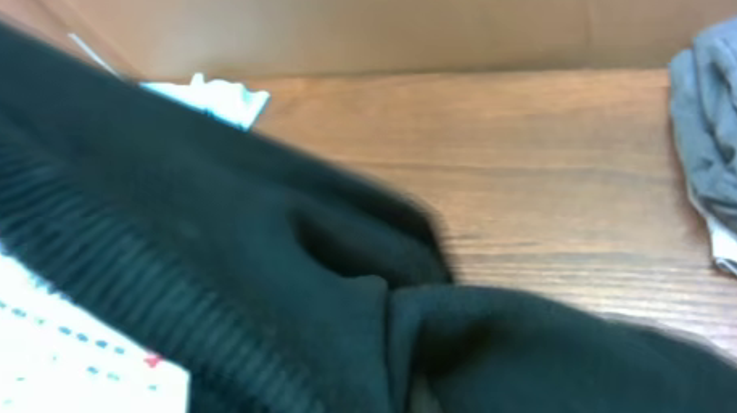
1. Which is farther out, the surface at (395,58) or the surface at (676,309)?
surface at (395,58)
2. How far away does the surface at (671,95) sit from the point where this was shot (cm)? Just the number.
55.4
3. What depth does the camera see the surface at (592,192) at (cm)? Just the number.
56.5
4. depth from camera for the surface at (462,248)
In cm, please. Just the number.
58.8
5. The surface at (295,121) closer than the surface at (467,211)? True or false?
False
